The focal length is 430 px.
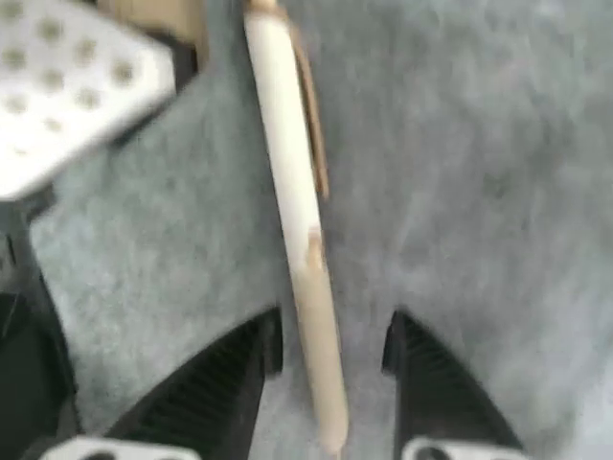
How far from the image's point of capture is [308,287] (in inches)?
4.89

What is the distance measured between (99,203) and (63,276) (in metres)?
0.028

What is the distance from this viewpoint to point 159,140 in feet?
0.389

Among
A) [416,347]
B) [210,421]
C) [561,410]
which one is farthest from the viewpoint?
[561,410]

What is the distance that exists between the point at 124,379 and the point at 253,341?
69 mm

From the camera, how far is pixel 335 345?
0.443 ft

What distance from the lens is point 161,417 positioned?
8.3cm

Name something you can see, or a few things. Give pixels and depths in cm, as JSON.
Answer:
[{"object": "cream pen", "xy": [292, 220], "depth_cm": 11.7}]

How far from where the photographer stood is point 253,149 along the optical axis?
0.395 ft

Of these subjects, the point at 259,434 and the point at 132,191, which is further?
the point at 259,434

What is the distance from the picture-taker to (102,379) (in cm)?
15.0

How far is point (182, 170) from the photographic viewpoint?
122 millimetres

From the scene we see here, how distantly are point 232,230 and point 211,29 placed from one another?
5.5 centimetres

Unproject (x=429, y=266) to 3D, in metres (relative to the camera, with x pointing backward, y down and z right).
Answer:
(-0.137, 0.011, 0.036)

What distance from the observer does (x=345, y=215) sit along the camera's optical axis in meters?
0.130

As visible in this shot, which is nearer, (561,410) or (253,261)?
(253,261)

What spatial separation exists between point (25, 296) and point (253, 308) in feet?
0.234

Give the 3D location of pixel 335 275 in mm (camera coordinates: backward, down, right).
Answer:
(-137, 14, 6)
